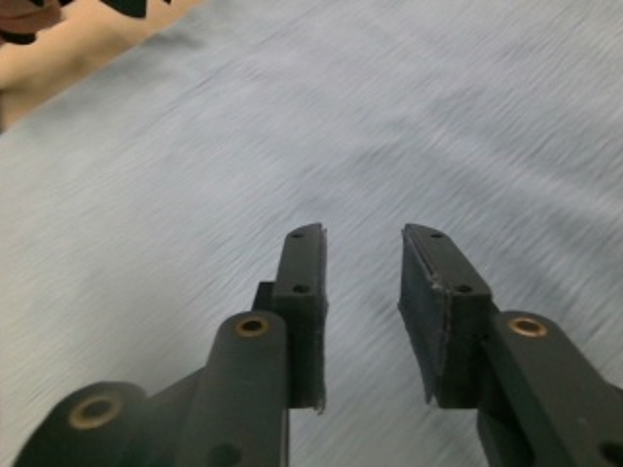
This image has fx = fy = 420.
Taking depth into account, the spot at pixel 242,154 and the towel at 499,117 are 13.2 cm apart.
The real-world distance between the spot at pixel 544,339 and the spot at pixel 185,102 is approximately 26.9 cm.
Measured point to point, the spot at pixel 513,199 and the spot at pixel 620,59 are 9.1 cm apart.
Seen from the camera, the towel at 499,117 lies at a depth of 19.0 cm.
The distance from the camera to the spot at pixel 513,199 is 16.7 cm.
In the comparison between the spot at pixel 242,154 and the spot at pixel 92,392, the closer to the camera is the spot at pixel 92,392.
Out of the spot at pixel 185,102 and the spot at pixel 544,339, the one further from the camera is the spot at pixel 185,102.
